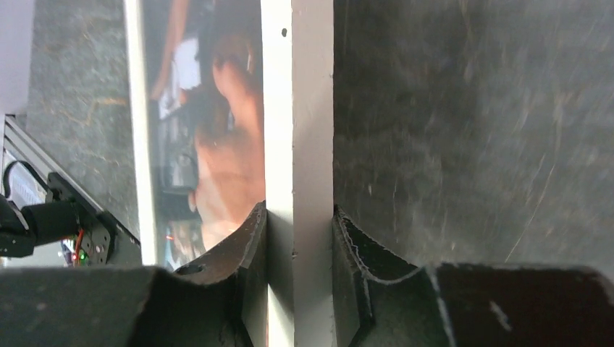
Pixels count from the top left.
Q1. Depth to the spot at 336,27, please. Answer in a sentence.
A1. From where the picture was taken, the spot at 336,27 is about 0.253 m away.

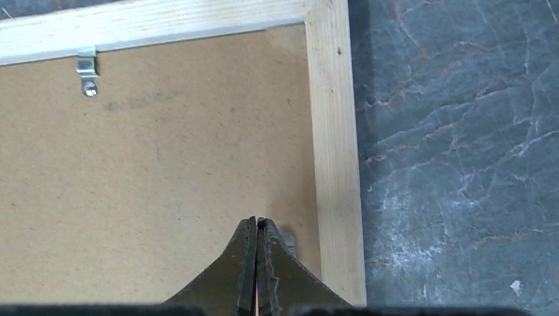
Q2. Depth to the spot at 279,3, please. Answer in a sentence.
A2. From where the picture was taken, the spot at 279,3 is about 0.161 m away.

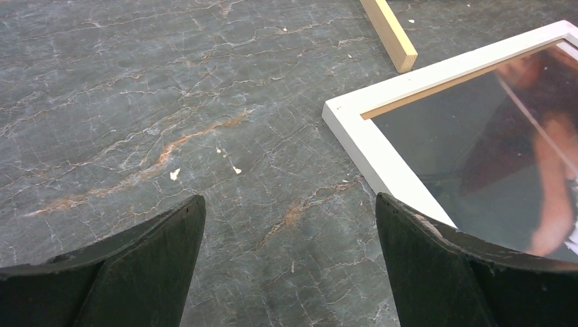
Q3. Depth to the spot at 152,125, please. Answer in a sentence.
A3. From where the picture was taken, the spot at 152,125 is about 0.248 m away.

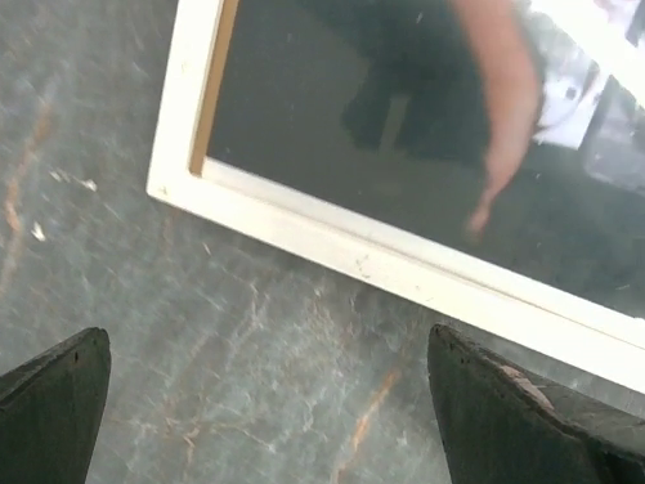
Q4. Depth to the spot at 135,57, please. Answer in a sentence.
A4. From where the picture was taken, the spot at 135,57 is about 0.332 m away.

